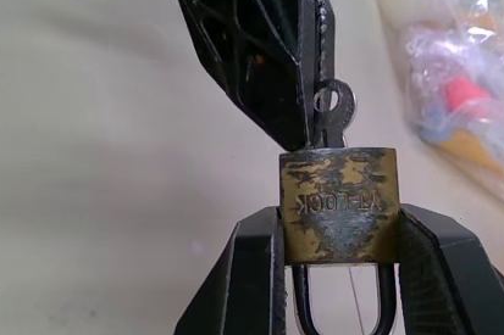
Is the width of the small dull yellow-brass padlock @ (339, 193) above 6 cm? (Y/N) N.
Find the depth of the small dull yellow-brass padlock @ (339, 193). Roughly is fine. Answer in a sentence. In this image, the depth of the small dull yellow-brass padlock @ (339, 193) is roughly 10 cm.
